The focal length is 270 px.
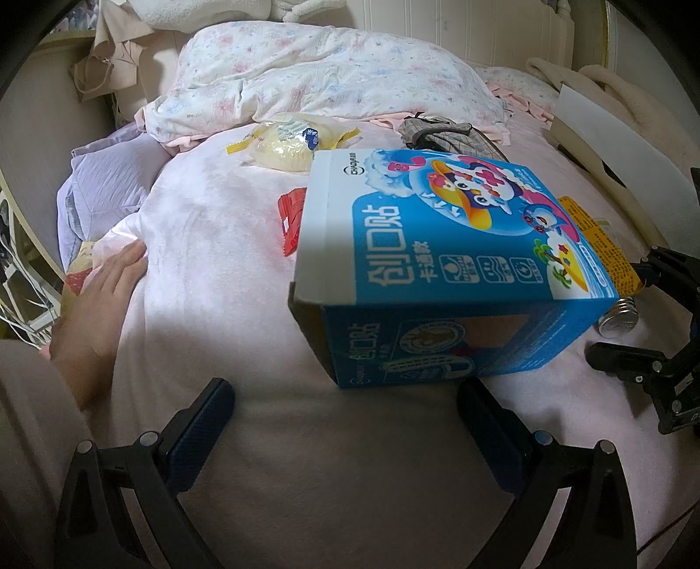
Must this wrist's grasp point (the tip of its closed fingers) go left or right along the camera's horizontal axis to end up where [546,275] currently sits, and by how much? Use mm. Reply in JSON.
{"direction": "right", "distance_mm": 56}

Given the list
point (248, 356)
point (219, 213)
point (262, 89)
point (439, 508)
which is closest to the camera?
point (439, 508)

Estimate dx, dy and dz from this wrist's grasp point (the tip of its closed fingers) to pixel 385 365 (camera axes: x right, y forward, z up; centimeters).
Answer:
(1.2, -4.7, 1.4)

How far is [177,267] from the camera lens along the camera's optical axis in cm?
15.2

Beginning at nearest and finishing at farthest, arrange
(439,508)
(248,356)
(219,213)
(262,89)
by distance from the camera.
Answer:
(439,508) → (248,356) → (219,213) → (262,89)

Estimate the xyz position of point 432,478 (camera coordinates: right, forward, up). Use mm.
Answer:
(31, 79, -66)

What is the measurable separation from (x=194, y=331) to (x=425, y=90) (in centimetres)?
36.6

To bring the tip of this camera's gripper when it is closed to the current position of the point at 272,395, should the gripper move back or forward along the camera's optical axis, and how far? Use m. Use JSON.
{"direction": "back", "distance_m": 0.028}

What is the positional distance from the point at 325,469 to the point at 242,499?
36 millimetres

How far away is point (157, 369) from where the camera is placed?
0.112 meters

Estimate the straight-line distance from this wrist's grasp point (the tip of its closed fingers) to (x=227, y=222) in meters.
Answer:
0.129

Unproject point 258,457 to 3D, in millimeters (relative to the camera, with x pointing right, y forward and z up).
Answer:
(-35, 87, -61)

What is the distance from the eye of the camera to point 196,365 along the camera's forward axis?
11.3cm

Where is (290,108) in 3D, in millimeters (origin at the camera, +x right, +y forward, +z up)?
(-77, 287, 258)

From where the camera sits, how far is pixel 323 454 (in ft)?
0.289

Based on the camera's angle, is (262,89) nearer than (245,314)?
No

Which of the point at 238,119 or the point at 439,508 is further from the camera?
the point at 238,119

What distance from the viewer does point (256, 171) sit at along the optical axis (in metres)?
0.210

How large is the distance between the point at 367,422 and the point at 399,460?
2.0 centimetres

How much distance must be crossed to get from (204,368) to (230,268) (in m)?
0.061

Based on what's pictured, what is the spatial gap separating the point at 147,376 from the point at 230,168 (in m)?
0.203

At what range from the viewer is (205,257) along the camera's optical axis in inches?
5.98

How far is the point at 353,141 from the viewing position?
0.724 feet

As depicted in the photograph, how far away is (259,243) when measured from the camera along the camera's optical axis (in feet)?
0.509

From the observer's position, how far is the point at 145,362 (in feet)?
0.376

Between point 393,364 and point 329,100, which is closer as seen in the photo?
point 393,364

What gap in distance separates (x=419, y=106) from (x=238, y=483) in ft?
1.295
